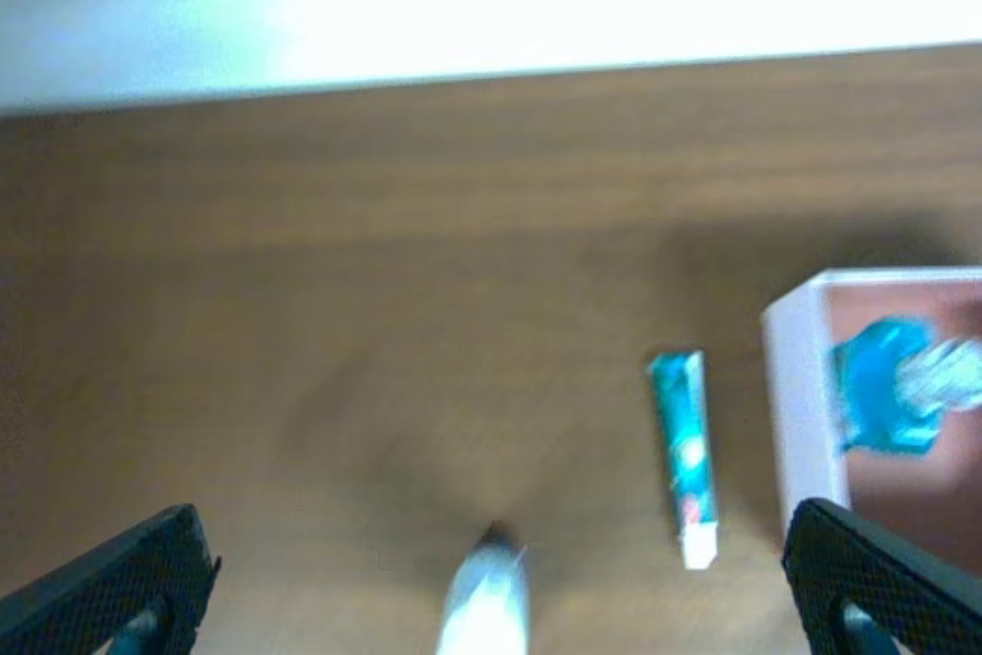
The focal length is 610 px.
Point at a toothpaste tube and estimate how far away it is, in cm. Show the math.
Position in the image: (676, 367)
Endpoints: (674, 355), (694, 567)
Span in the image = √((694 - 674)² + (567 - 355)²) = 213 px
Real span ≈ 15.4 cm
Depth = focal length × real span / span in the image = 610 × 15.4 / 213 = 44.1 cm
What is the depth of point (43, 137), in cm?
55.6
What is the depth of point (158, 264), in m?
0.519
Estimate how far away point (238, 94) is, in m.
0.551
